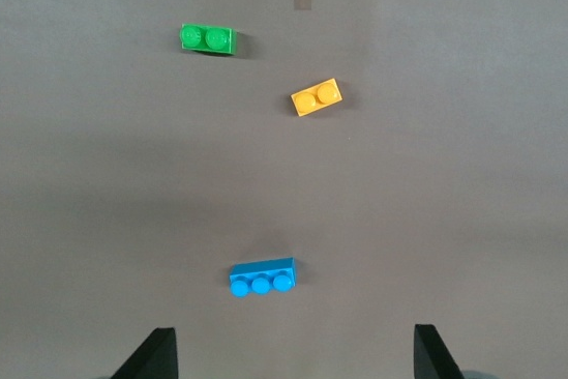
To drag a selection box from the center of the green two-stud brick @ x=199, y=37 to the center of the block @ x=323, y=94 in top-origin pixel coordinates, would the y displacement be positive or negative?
positive
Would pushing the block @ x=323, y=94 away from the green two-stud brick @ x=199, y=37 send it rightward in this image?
yes
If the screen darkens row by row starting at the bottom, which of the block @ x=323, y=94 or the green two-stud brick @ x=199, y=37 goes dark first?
the block
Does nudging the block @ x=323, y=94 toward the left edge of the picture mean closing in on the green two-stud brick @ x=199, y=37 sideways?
yes
